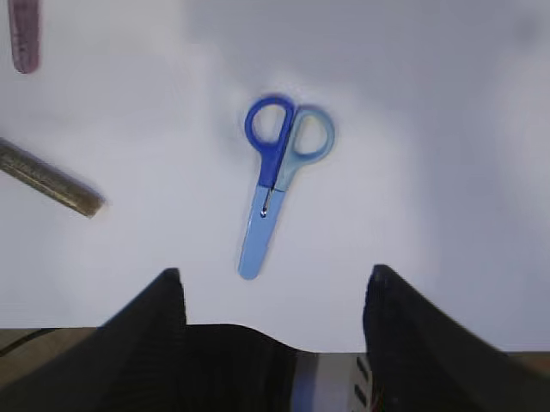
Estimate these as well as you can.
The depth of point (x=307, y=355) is 0.294 metres.
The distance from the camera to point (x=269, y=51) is 0.240 metres.
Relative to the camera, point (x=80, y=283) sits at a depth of 0.312 metres.
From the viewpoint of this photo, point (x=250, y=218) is 0.268 metres away.
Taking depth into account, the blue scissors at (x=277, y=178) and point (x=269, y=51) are 0.074 metres apart.
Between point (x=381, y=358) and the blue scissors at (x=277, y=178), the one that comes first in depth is point (x=381, y=358).
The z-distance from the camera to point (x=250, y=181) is 0.265 metres.
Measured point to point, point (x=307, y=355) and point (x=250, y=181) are 0.130 metres apart.
